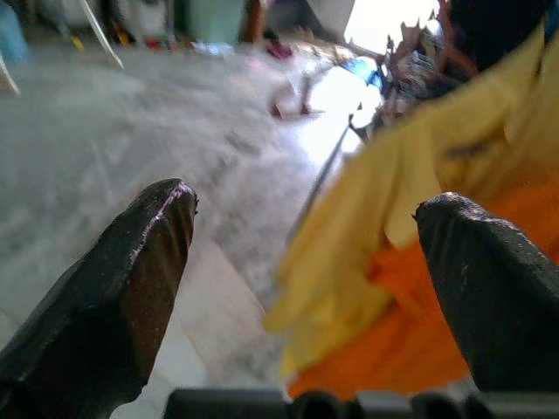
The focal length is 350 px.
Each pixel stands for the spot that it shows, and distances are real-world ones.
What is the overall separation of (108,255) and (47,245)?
3.609 feet

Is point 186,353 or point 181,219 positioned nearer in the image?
point 181,219

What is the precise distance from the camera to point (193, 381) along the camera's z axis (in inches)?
33.05

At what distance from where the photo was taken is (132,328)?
2.51 inches

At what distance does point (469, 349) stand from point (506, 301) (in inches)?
0.72

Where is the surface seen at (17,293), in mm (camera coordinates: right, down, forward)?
(-640, 209, 882)

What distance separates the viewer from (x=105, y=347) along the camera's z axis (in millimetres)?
61

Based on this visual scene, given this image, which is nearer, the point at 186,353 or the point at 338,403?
the point at 338,403

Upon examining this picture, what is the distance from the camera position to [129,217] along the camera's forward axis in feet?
0.260

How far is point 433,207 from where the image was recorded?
0.096 metres

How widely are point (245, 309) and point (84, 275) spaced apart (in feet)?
3.176

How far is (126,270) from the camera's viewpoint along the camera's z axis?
6.3 cm

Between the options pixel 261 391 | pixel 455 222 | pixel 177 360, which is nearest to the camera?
pixel 261 391

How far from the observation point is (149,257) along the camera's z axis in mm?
71

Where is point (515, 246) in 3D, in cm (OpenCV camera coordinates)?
(4.6, 0.7, 7.0)

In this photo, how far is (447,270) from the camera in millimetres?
87

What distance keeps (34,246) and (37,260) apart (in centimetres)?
5.0
